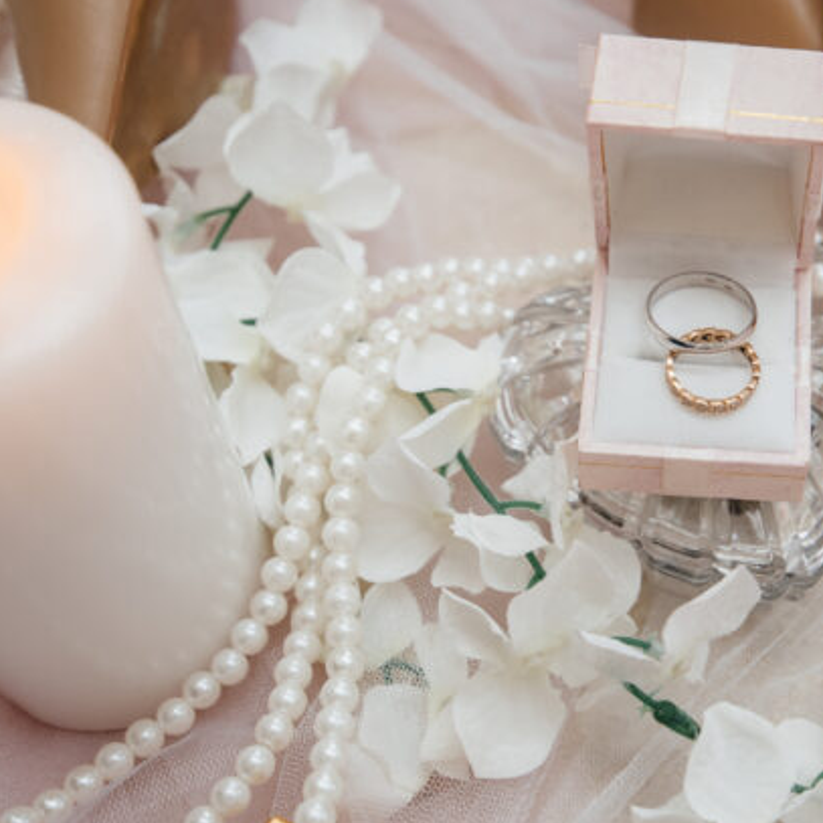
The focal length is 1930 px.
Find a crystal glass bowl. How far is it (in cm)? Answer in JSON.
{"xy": [714, 520], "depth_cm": 39.5}
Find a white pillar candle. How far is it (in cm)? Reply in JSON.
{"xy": [5, 397], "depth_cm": 30.4}
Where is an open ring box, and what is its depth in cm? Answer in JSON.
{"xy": [722, 217], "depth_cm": 39.8}
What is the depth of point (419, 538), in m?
0.383
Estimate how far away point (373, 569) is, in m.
0.380
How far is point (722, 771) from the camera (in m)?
0.363
